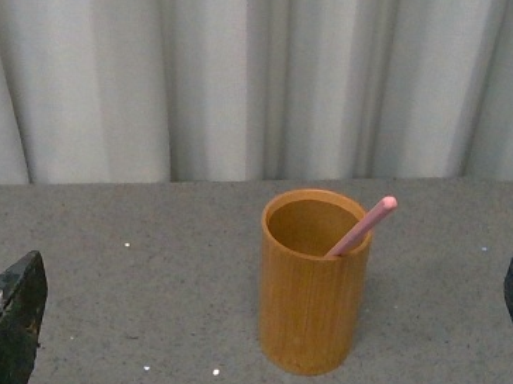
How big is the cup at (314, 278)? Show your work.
Actual size ≈ 14.7 cm
Endpoints: (311, 375), (318, 190)
Size in the image = √((318 − 311)² + (375 − 190)²) = 185 px
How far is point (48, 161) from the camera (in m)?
0.682
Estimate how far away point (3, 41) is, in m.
0.609
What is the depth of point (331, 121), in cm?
65.8
